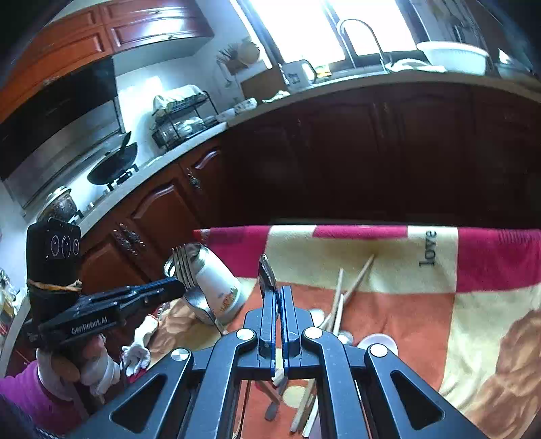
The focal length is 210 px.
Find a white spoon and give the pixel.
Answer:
[379, 341]

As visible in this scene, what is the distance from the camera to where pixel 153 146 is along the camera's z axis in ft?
3.888

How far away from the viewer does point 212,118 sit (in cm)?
130.0

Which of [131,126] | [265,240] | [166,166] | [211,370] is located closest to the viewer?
[211,370]

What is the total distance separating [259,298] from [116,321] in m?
0.266

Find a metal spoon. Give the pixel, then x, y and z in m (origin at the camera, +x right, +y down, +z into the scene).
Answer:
(267, 274), at (-0.003, 0.021, 0.126)

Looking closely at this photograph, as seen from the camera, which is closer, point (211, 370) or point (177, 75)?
point (211, 370)

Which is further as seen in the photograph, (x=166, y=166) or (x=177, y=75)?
(x=177, y=75)

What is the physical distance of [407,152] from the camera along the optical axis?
676 millimetres

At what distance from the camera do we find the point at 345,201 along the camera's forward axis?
1040mm

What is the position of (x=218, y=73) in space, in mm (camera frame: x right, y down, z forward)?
(-456, -1407, 1302)

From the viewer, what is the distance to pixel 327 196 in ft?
3.540

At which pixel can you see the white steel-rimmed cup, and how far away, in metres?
[220,284], 0.321 metres

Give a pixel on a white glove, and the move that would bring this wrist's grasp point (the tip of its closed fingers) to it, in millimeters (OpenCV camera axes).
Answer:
[135, 355], offset (-284, 203, 186)

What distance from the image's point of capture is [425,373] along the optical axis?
156 millimetres

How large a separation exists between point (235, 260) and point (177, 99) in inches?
50.92

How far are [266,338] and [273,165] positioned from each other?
1.119 m

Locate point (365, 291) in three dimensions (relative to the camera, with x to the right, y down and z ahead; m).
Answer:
(0.136, 0.076, 0.277)

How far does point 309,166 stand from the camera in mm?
999

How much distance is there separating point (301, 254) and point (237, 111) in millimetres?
1220

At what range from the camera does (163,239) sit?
83.6 cm
